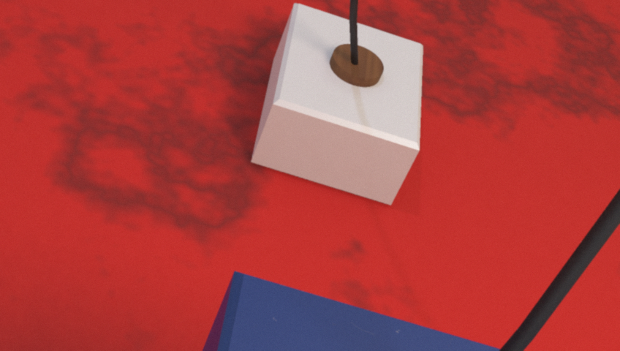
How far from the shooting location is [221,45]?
1.686 ft

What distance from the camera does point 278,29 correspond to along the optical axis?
539 millimetres

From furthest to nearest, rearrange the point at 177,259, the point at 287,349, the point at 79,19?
the point at 79,19
the point at 177,259
the point at 287,349

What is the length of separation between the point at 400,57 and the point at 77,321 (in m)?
0.199

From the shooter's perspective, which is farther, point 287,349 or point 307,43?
point 307,43

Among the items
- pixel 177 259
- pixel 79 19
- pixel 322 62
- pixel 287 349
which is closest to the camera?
pixel 287 349

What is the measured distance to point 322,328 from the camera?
0.223 meters

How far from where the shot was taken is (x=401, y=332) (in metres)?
0.229

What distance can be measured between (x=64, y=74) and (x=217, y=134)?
0.238ft

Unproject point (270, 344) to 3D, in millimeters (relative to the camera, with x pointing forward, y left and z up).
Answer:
(215, 8, -35)

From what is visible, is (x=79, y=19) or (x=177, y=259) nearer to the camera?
(x=177, y=259)

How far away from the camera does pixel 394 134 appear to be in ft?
1.450

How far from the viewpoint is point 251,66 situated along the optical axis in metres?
0.510

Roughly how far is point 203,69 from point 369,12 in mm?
123

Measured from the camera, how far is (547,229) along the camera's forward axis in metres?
0.490

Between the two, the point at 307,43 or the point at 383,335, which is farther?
the point at 307,43

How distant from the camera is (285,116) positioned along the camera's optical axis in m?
0.438

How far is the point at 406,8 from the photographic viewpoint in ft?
1.944

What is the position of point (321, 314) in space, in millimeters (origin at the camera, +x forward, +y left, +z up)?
(225, -2, -30)

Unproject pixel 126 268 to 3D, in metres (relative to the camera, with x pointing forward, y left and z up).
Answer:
(0.395, 0.069, -0.035)

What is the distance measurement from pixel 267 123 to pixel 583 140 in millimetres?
197

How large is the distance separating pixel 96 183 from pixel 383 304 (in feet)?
0.413

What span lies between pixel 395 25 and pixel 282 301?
14.64 inches
